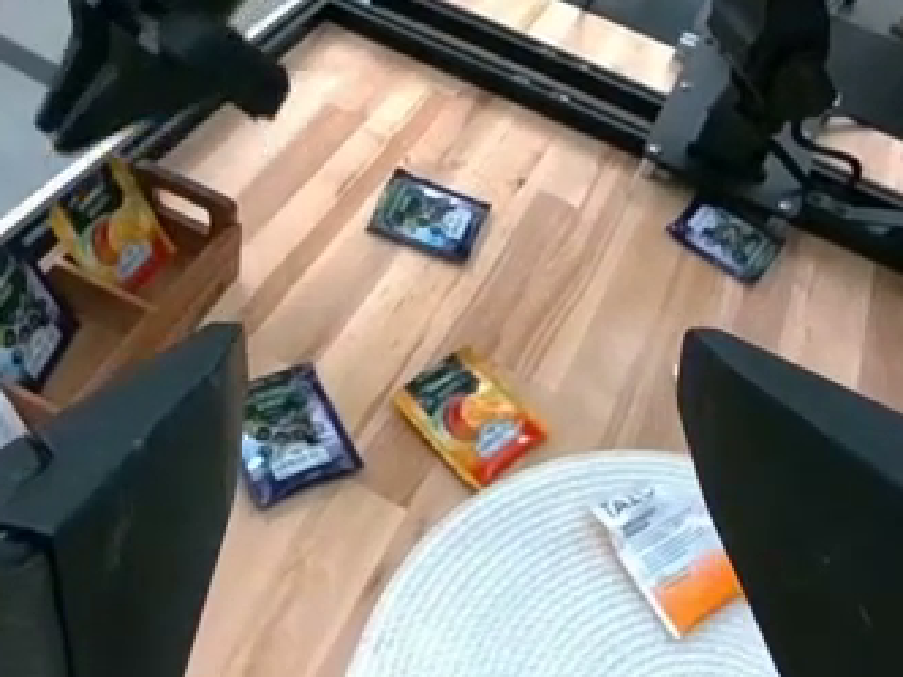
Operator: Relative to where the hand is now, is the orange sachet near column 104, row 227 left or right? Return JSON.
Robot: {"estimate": "left"}
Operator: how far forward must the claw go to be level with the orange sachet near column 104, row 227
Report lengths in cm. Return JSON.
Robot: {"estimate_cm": 38.5}
